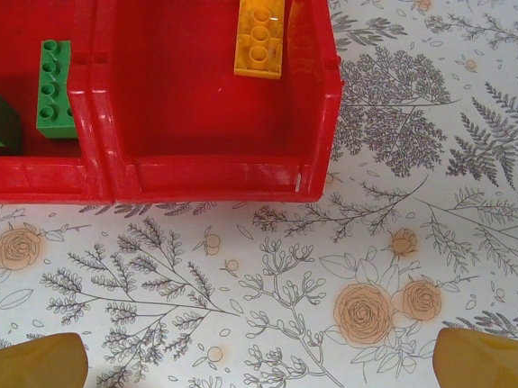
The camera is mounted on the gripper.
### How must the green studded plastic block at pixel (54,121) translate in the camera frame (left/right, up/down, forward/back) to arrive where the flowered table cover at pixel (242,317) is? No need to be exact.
116 mm right / 121 mm down / 4 mm forward

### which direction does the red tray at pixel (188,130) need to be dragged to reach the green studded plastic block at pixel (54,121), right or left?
left

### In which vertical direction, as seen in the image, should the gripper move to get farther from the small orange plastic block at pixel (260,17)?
down

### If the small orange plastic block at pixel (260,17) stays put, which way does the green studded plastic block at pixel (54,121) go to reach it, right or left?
right

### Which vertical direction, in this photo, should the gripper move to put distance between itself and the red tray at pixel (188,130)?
down

